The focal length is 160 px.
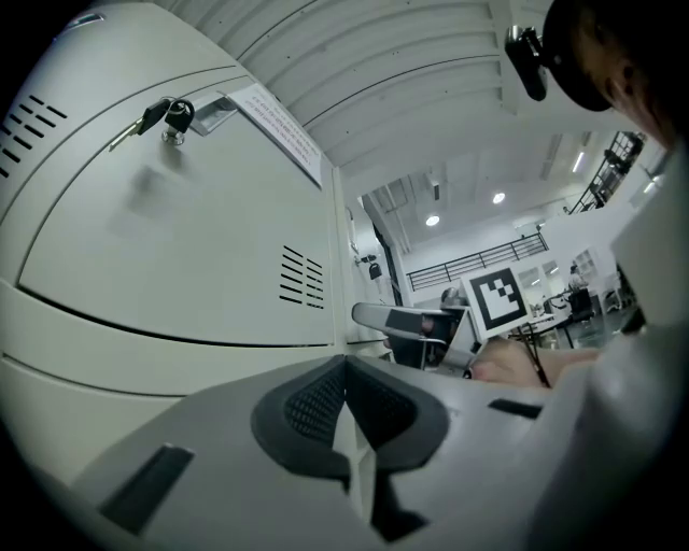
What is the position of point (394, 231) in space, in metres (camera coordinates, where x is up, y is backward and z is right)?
(1.593, -5.678, 1.891)

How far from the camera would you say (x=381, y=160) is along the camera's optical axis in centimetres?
113.5

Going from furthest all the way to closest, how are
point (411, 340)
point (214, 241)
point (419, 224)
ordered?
point (419, 224)
point (411, 340)
point (214, 241)

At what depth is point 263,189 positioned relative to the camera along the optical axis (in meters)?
0.156

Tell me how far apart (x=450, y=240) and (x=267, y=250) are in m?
7.290

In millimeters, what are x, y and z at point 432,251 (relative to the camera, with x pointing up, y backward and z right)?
(981, -6065, 3620)

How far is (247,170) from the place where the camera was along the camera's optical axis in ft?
0.457

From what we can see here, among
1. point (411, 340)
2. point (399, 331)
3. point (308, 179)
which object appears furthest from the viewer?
point (308, 179)

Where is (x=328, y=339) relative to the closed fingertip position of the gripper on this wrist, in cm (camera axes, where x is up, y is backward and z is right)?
(-2.3, -7.5, -2.4)

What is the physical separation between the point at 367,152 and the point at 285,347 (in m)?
1.643

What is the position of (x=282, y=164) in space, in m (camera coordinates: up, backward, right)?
(0.160, -0.199, -0.086)

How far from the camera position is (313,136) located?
1102 millimetres

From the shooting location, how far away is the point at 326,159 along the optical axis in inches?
14.68

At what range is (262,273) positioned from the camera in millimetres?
131

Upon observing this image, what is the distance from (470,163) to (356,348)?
580.8 cm

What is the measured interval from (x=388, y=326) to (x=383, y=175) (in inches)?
55.90

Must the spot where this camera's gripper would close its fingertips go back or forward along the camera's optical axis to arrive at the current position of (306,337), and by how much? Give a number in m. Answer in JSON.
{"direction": "forward", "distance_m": 0.044}

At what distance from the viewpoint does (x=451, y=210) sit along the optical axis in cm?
496.4

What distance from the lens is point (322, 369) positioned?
0.085m

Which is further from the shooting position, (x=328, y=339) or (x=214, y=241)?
(x=328, y=339)

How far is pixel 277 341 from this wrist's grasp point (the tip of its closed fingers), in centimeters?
6.4

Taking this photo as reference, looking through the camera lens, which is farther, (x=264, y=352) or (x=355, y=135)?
(x=355, y=135)

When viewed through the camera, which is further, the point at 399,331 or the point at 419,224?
the point at 419,224

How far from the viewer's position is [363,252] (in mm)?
406

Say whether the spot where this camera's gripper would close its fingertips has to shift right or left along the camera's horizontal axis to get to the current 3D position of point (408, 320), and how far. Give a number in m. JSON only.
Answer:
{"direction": "right", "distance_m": 0.063}

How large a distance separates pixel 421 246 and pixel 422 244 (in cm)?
10.6

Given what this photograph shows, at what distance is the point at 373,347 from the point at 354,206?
0.390 metres
